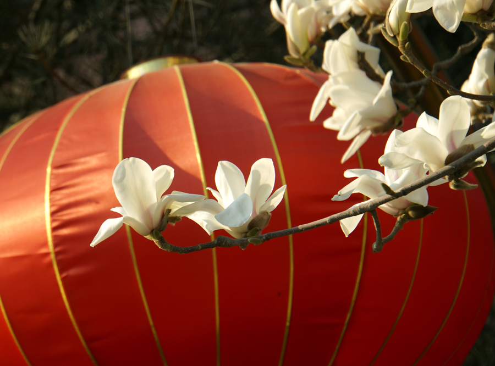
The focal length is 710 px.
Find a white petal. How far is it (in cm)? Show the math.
Position in the image: (136, 189)
Endpoints: (126, 159), (150, 229)
Apparent size = √((150 - 126)² + (229 - 159)²) = 74 px
Real size ≈ 7.0 cm
Distance = focal length · real size / apparent size = 710 · 7.0 / 74 = 67.2 cm
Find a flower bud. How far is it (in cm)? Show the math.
Position in the image: (419, 211)
Endpoints: (406, 212), (437, 208)
Apparent size = √((437 - 406)² + (212 - 208)²) = 31 px
Real size ≈ 3.1 cm
Distance = focal length · real size / apparent size = 710 · 3.1 / 31 = 71.0 cm
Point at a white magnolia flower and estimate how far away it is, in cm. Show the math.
Position in the image: (142, 197)
Endpoints: (91, 243), (173, 172)
Apparent size = √((173 - 91)² + (243 - 172)²) = 108 px
Real size ≈ 10.3 cm
Distance = focal length · real size / apparent size = 710 · 10.3 / 108 = 67.7 cm
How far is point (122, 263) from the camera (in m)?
0.994
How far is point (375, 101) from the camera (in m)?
0.793
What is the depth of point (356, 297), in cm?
103.4
